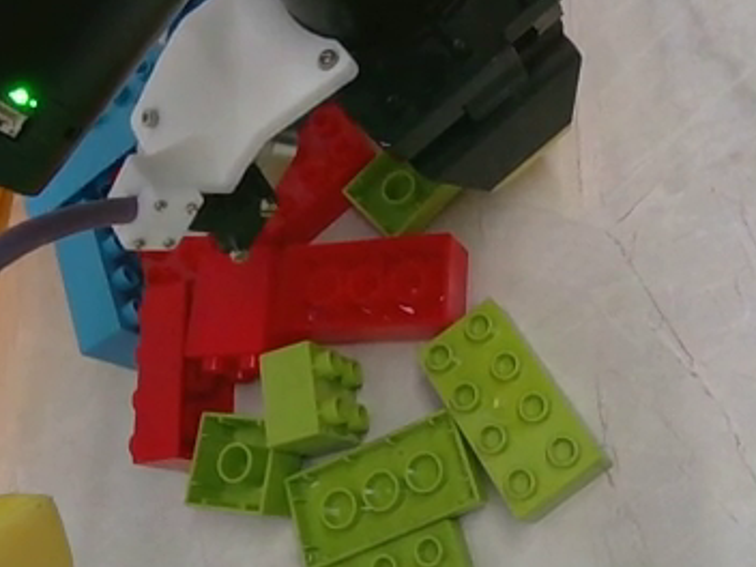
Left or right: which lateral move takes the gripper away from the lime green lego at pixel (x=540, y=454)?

Left.

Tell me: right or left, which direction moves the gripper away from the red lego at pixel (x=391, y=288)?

Right.

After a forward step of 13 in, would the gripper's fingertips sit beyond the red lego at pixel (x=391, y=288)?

Yes.

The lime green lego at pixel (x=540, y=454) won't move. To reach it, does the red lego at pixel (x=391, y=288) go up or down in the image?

Down.

